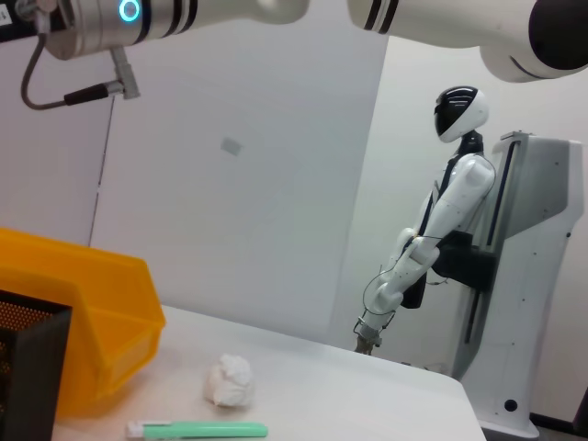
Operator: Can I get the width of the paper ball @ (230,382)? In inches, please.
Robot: 1.8 inches.
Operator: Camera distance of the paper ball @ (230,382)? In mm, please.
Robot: 539 millimetres.
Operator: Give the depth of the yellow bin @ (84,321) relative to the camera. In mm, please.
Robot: 434 millimetres.
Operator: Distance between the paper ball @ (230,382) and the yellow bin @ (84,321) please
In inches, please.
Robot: 6.5 inches.
